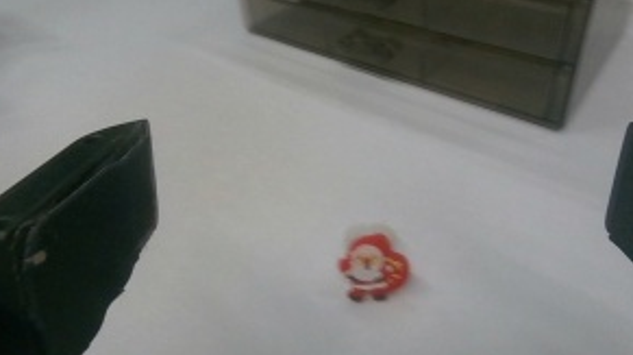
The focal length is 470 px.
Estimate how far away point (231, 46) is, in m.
0.345
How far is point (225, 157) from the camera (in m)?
0.244
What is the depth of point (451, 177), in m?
0.218
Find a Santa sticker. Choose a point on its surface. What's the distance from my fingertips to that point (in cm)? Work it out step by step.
Where the fingertips would meet: pixel (369, 140), depth ≈ 11.2 cm
Santa sticker: pixel (373, 264), depth ≈ 16.7 cm
Forward = object depth - fingertip depth = 16.7 - 11.2 = 5.5 cm
Right of the fingertips ≈ 0.6 cm
Down from the fingertips ≈ 4.7 cm
Total distance = √(forward² + right² + down²) = √(5.5² + 0.6² + 4.7²) = 7.3 cm
